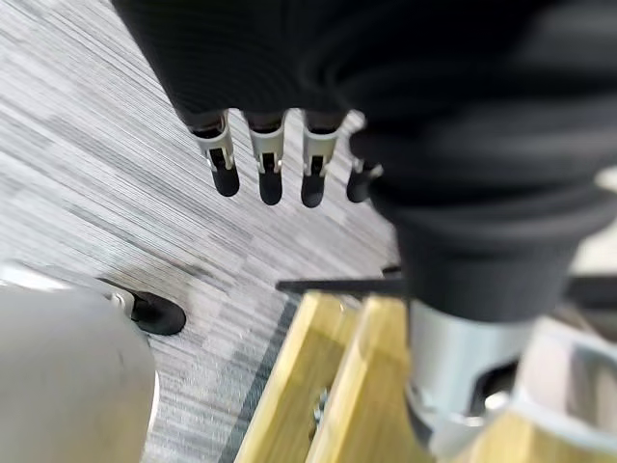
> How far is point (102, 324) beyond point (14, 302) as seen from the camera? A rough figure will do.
Looks like 30 millimetres.
